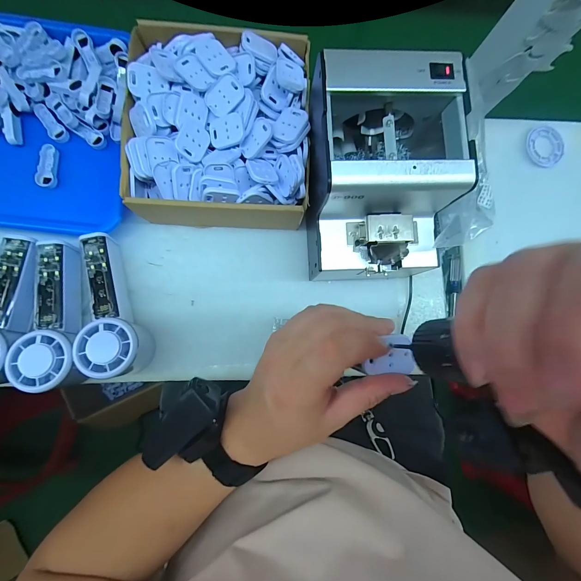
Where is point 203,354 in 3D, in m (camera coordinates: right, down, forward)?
(-0.103, 0.075, 0.346)

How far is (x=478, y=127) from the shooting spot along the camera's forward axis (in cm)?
32.7

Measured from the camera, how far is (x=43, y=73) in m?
0.336

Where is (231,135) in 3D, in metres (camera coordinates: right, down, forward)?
(-0.061, -0.160, 0.302)

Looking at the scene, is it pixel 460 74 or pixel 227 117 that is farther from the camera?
pixel 227 117

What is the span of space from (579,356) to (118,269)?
1.211 feet

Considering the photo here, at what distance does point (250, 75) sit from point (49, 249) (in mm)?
278

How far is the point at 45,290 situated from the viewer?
11.96 inches

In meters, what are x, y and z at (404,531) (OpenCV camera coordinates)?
(0.095, 0.202, 0.245)

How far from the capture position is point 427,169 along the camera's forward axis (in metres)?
0.238

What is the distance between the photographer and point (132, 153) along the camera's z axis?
291mm

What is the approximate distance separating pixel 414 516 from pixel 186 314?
0.987 feet

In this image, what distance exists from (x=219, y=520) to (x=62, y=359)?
215 mm

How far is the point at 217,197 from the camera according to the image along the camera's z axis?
29.8cm

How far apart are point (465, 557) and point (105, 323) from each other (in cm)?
36.4

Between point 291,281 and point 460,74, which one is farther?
point 291,281

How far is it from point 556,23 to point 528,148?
201mm

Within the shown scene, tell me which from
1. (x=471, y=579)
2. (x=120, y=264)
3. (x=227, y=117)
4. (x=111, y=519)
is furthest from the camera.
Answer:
(x=120, y=264)

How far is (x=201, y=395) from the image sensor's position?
21.6 cm

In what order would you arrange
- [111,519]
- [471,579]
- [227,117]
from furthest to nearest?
[227,117], [111,519], [471,579]

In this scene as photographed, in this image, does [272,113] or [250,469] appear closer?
[250,469]

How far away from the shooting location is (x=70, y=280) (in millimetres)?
316

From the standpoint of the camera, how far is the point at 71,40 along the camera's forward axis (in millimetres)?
343
